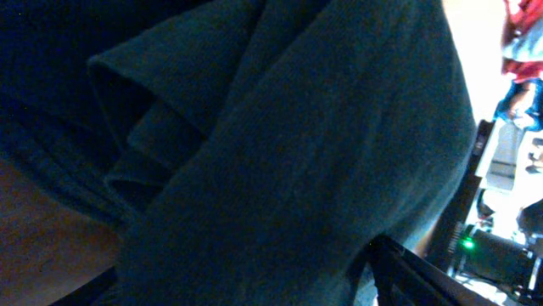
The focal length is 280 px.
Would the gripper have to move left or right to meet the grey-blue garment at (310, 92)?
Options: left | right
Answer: right
